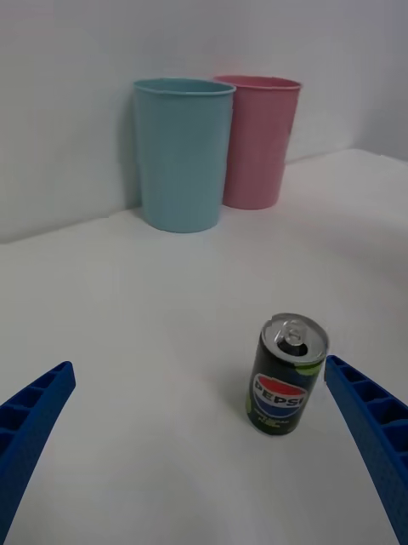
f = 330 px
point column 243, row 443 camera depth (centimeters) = 29.2
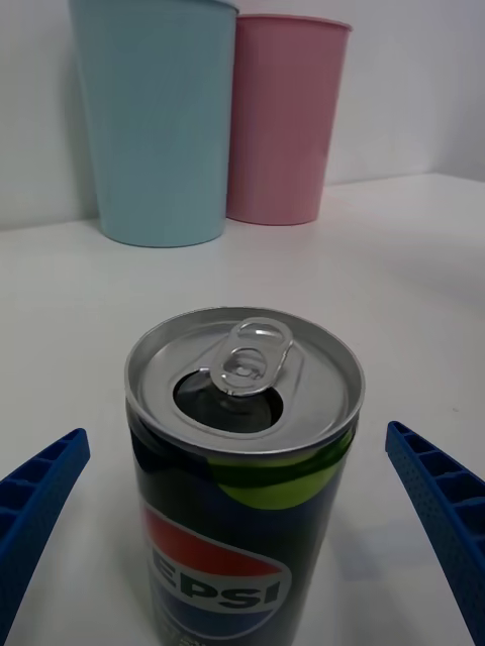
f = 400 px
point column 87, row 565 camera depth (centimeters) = 14.8
